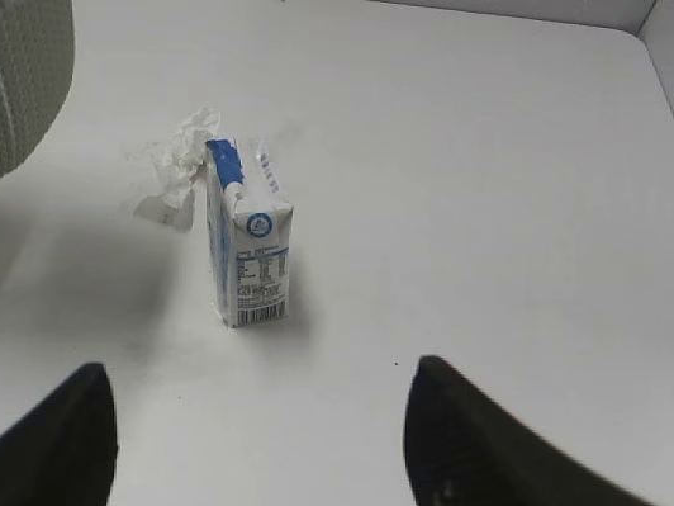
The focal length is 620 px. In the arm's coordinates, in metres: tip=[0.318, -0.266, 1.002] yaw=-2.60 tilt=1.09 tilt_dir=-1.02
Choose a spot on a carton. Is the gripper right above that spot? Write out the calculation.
Carton: at (248, 235)
Spot straight below the gripper: below the image
Offset right in the image ≈ -0.008 m
Offset up in the image ≈ 0.162 m
Image right, in the arm's axes = (cos(yaw), sin(yaw)) = (cos(-2.60), sin(-2.60)) = (-0.857, -0.516)
Image up, in the arm's axes = (-sin(yaw), cos(yaw)) = (0.516, -0.857)
Move = offset right × image right + offset up × image up = -0.008 × (-0.857, -0.516) + 0.162 × (0.516, -0.857) = (0.090, -0.135) m
Target = tip + move = (0.318, -0.266) + (0.090, -0.135) = (0.408, -0.401) m
Distance to move = √(0.090² + (-0.135)²) = 0.162 m
Lined up (within 0.02 m)? 0.162 ≥ 0.02, so no
